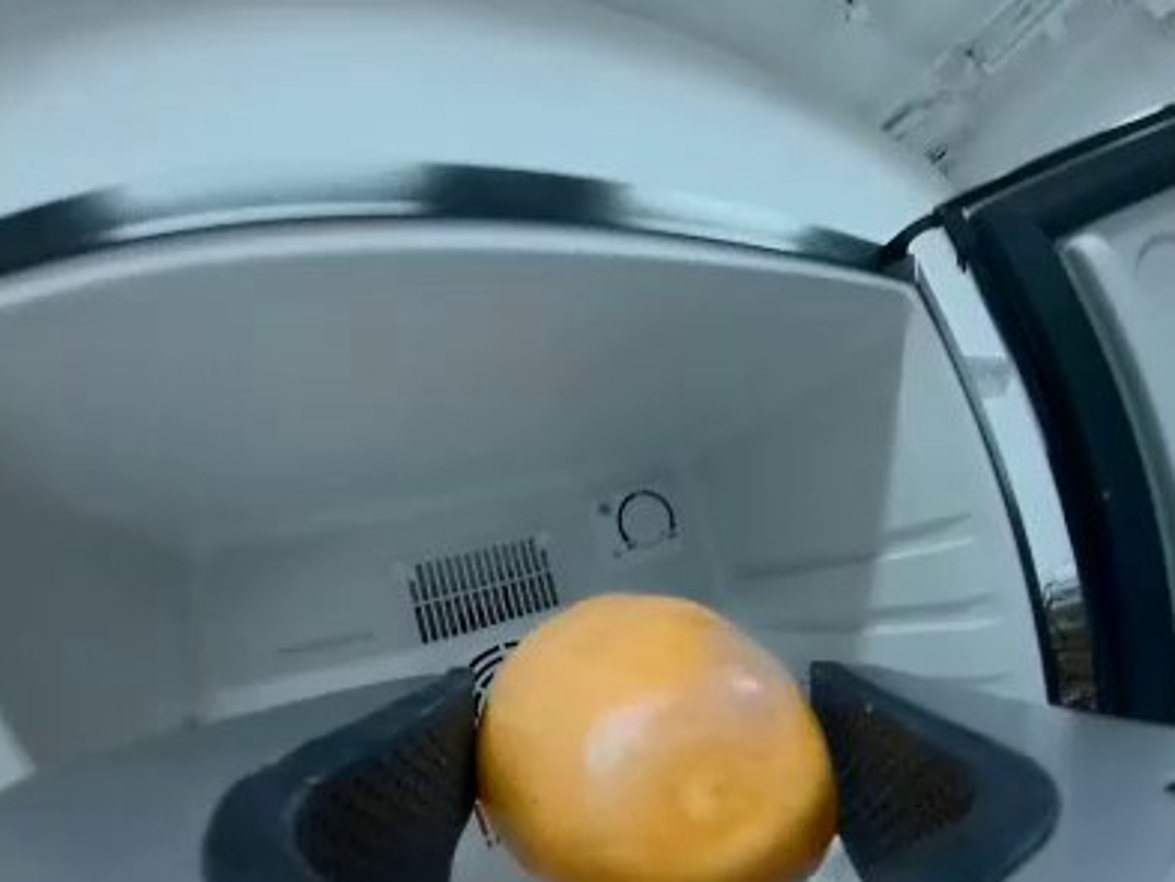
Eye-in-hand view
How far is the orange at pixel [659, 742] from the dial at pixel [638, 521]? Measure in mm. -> Looks like 263mm.
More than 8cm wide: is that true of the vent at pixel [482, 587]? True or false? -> false
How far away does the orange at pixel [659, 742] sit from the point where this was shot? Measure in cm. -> Looks like 6cm.
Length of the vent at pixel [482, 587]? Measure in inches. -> Best guess, 3in.
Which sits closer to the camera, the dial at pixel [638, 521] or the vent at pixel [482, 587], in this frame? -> The vent, it seems.
